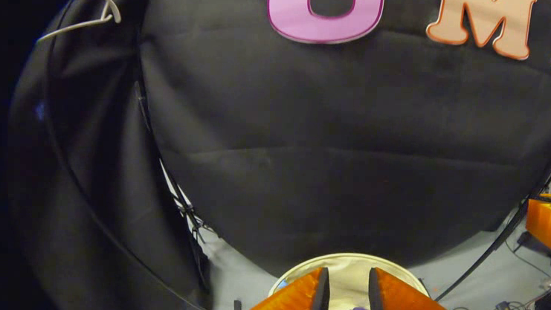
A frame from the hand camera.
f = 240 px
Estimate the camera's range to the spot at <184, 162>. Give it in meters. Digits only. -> 0.648
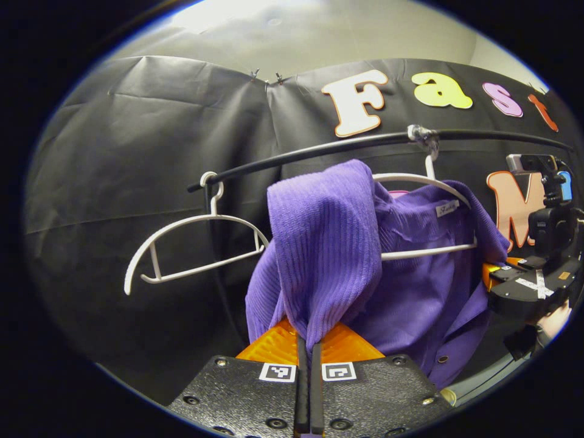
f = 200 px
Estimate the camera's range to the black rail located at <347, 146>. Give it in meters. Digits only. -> 0.241
